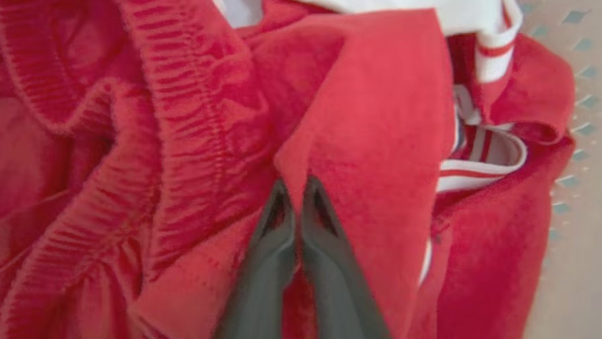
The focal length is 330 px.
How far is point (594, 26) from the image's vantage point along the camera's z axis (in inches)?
5.31

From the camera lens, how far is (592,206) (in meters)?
0.127

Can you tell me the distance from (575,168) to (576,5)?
69mm

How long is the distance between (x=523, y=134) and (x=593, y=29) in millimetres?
59

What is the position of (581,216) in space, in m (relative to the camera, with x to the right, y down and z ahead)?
(0.110, 0.019, 0.128)

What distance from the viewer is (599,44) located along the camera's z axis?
0.135m

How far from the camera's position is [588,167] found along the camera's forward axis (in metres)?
0.133

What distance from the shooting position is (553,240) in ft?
0.436

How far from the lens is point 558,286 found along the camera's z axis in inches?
4.91

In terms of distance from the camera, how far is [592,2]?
0.131 meters

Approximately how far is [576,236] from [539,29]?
0.314ft

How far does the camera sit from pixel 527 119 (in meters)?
0.123

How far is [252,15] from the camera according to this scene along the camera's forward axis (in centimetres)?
14.1

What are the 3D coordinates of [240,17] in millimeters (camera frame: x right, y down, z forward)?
(-27, -67, 142)

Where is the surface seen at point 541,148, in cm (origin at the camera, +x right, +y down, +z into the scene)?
(9.8, -0.8, 13.4)
